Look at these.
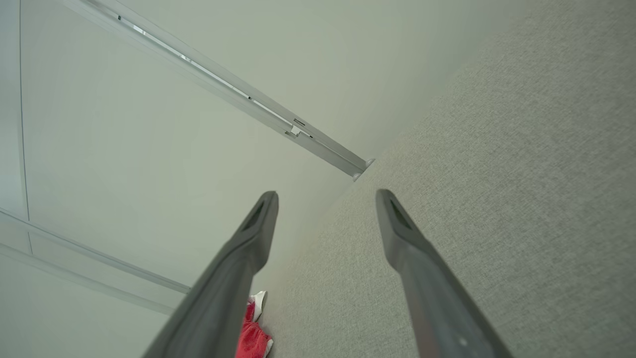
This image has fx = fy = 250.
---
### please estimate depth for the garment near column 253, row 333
17.0 inches.

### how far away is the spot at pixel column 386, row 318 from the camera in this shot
9.2 inches.

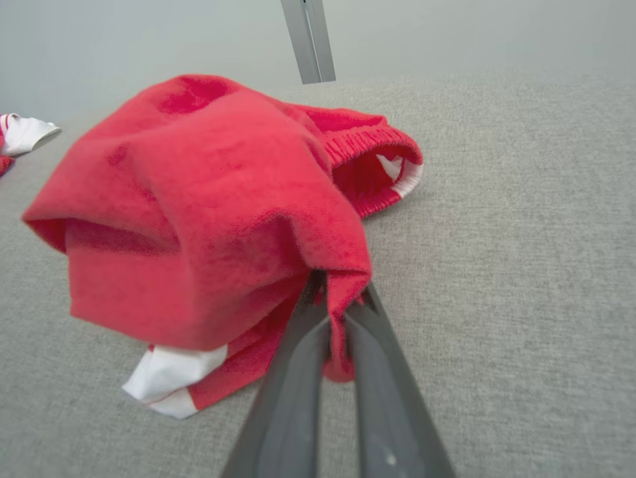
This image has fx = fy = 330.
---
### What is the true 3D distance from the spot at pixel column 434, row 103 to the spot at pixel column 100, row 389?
11.4 inches.

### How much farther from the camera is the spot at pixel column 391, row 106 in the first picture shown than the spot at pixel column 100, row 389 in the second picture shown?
20.6 inches.

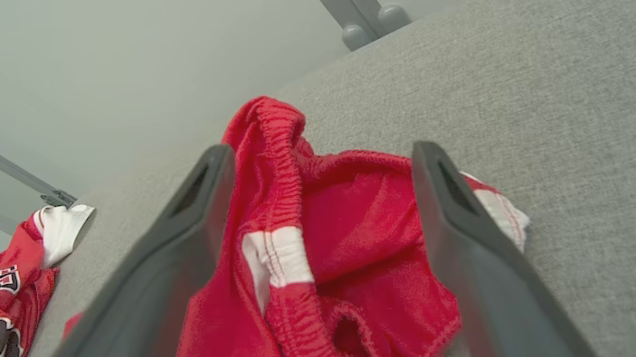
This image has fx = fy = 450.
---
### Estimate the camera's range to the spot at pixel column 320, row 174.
8.1 inches.

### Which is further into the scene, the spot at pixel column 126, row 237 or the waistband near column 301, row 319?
The spot at pixel column 126, row 237.

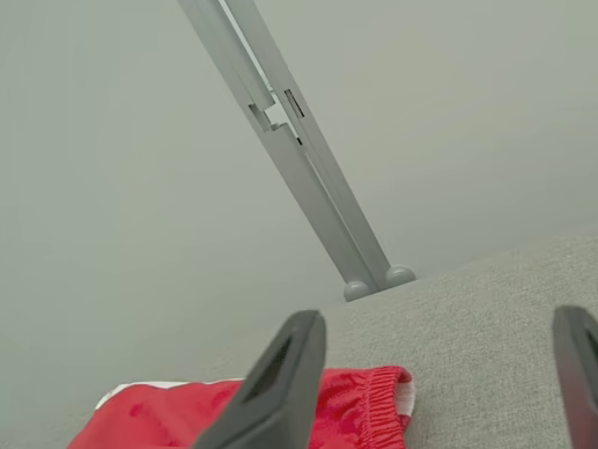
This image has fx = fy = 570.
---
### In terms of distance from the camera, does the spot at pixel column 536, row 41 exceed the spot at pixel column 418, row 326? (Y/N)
Y.

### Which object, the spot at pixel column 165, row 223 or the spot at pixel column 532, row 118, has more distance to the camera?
The spot at pixel column 165, row 223.

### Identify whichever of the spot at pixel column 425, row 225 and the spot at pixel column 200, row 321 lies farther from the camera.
The spot at pixel column 200, row 321.

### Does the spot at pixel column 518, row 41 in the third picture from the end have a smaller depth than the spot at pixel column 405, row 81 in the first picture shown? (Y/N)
Y.

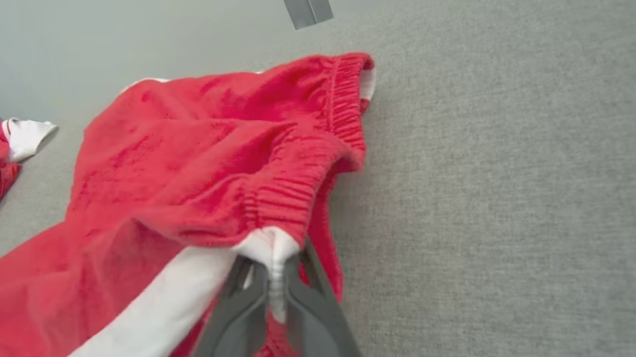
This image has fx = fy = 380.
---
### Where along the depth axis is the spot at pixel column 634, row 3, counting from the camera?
8.8 inches.

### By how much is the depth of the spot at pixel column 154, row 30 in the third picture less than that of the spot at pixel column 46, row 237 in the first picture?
11.7 inches.

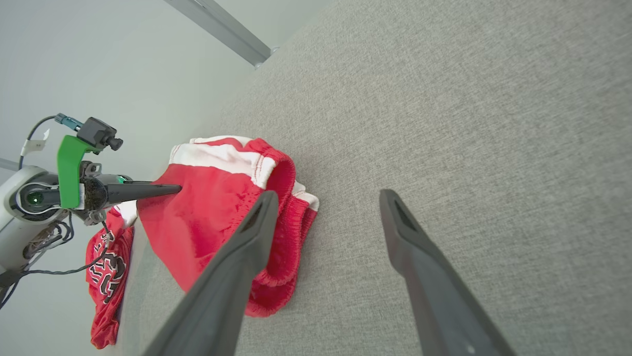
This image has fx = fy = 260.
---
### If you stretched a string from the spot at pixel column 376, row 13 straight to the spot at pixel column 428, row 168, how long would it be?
6.6 inches.

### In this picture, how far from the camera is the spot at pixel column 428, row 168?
6.1 inches.

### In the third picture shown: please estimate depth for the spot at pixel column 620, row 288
6.1 inches.

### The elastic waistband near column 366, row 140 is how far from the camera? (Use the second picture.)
5.7 inches.

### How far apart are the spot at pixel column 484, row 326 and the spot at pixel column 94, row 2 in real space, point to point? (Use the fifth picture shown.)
33.9 inches.

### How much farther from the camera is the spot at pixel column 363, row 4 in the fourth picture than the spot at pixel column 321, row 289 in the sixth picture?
17.7 inches.

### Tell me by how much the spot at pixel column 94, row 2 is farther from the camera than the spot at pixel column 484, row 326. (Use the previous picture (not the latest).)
22.5 inches.

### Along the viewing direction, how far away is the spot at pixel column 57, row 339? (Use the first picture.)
35.0 inches.

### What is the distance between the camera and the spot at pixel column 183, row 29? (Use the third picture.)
28.4 inches.

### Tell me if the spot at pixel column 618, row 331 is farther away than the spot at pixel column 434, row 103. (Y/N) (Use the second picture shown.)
N.

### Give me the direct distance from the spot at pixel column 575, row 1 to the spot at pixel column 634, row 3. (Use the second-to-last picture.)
1.1 inches.

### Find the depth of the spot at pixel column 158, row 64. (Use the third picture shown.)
31.3 inches.

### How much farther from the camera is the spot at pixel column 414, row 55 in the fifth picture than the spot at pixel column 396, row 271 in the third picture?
2.5 inches.

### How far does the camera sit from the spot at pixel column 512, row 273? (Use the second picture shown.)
5.6 inches.

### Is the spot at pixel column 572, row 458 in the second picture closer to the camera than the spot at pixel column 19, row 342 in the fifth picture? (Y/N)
Y.

